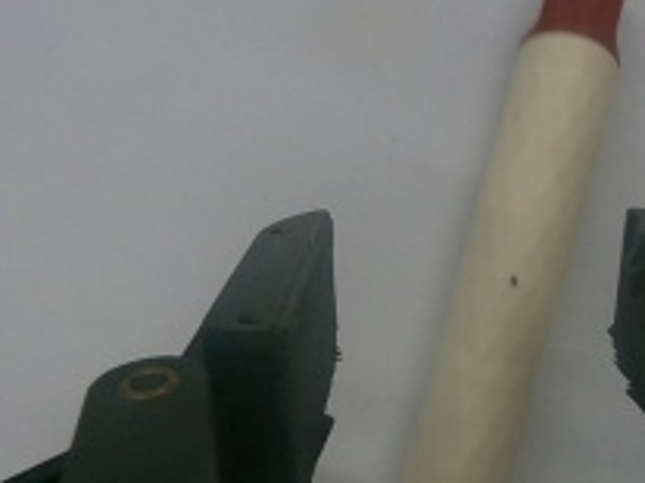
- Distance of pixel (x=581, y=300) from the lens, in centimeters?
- 15 centimeters
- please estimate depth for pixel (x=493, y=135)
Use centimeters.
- 16 centimeters
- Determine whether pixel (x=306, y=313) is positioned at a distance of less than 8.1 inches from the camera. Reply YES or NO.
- YES
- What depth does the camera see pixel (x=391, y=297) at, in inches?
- 6 inches
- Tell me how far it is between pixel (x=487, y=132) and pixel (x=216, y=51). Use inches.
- 3 inches
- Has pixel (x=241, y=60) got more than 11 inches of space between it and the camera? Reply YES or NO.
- NO
